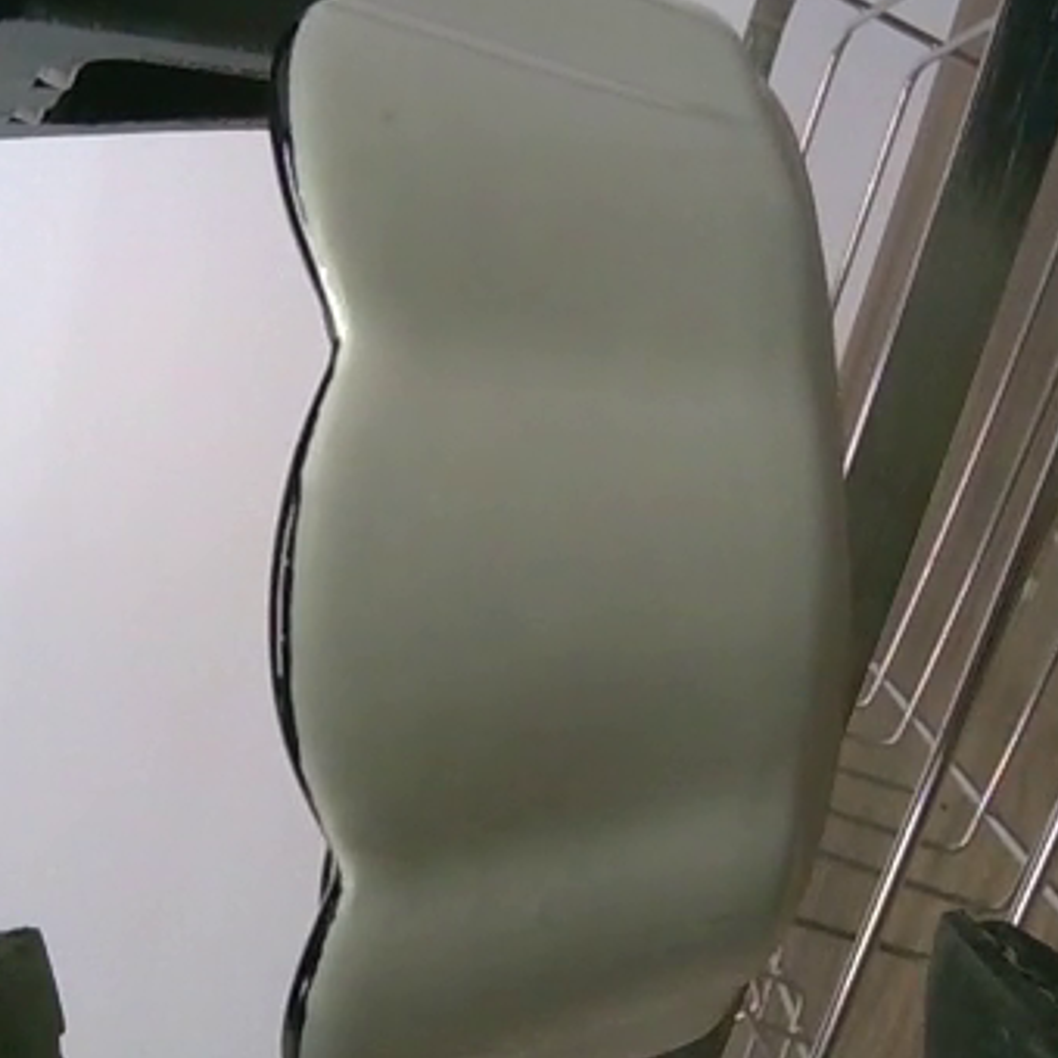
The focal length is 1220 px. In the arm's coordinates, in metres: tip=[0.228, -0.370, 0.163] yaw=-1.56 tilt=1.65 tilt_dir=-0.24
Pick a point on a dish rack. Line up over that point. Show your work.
Dish rack: at (1053, 633)
Going straight down, the gripper lands at: (490, 996)
Gap right in the image ≈ 0.019 m
Gap up in the image ≈ 0.245 m
Image right, in the arm's axes = (cos(yaw), sin(yaw)) = (cos(-1.56), sin(-1.56)) = (0.011, -1.000)
Image up, in the arm's axes = (-sin(yaw), cos(yaw)) = (1.000, 0.011)
Move = gap right * image right + gap up * image up = 0.019 * (0.011, -1.000) + 0.245 * (1.000, 0.011) = (0.245, -0.016) m
New position = tip + move = (0.228, -0.370) + (0.245, -0.016) = (0.473, -0.386) m
Distance to move = sqrt(0.245^2 + (-0.016)^2) = 0.246 m
Already lined up (within 0.02 m)? 0.246 >= 0.02, so no
